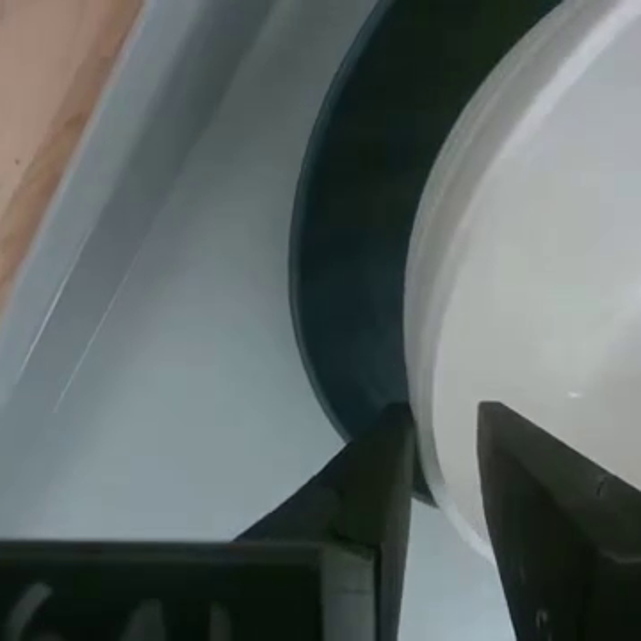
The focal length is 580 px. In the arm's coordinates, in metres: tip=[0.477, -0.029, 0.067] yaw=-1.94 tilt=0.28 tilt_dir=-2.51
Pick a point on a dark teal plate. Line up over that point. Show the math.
Dark teal plate: at (349, 267)
Where the gripper would land: (443, 424)
Error right in the picture ≈ -0.010 m
Error up in the picture ≈ 0.018 m
Picture right, in the arm's axes = (cos(yaw), sin(yaw)) = (cos(-1.94), sin(-1.94)) = (-0.361, -0.933)
Picture up, in the arm's axes = (-sin(yaw), cos(yaw)) = (0.933, -0.361)
Move = error right · picture right + error up · picture up = -0.010 · (-0.361, -0.933) + 0.018 · (0.933, -0.361) = (0.020, 0.003) m
Target = tip + move = (0.477, -0.029) + (0.020, 0.003) = (0.497, -0.026) m
Length of the move = √(0.020² + 0.003²) = 0.02022 m
Lined up to begin with (within 0.02 m)? 0.02022 ≥ 0.02, so no
